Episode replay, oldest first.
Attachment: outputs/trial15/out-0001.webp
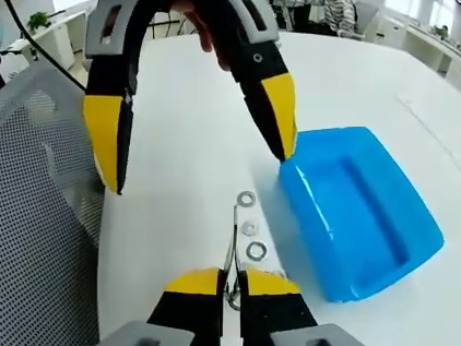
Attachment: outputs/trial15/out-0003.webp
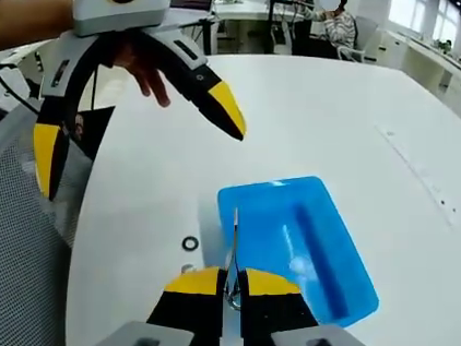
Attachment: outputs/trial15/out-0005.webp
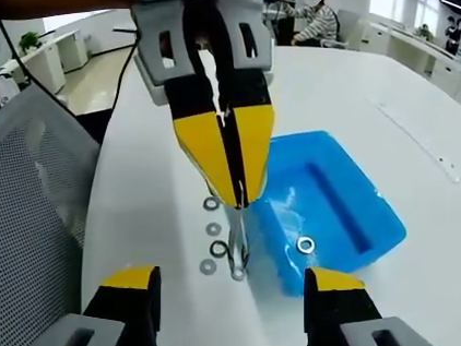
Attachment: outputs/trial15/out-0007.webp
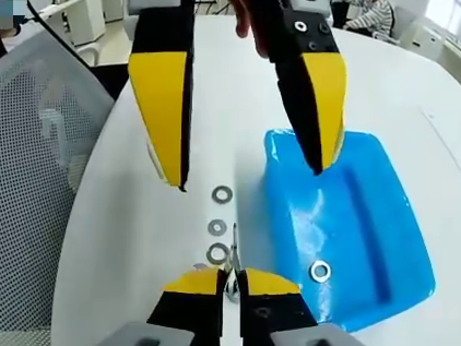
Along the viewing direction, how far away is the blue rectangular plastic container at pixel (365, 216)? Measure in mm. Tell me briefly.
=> It's roughly 201 mm from the lens.
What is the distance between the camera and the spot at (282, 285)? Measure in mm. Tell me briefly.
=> I'd say 88 mm.
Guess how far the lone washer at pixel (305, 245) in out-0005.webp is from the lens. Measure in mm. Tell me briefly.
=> That's 218 mm.
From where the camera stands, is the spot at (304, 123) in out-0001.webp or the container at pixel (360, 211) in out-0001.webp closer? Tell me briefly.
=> The closer one is the container at pixel (360, 211) in out-0001.webp.
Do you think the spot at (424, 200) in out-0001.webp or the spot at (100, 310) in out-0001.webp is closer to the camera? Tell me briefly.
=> The spot at (100, 310) in out-0001.webp, I think.
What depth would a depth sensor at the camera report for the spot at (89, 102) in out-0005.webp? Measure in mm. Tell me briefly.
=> That's 2060 mm.
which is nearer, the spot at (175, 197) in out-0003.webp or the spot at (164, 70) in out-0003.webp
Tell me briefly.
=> The spot at (164, 70) in out-0003.webp is nearer the lens.
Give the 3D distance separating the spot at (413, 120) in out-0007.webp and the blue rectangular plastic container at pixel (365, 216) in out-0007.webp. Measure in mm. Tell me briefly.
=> Around 275 mm.
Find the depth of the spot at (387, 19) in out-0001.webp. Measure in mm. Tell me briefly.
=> The camera is 2067 mm from the spot at (387, 19) in out-0001.webp.
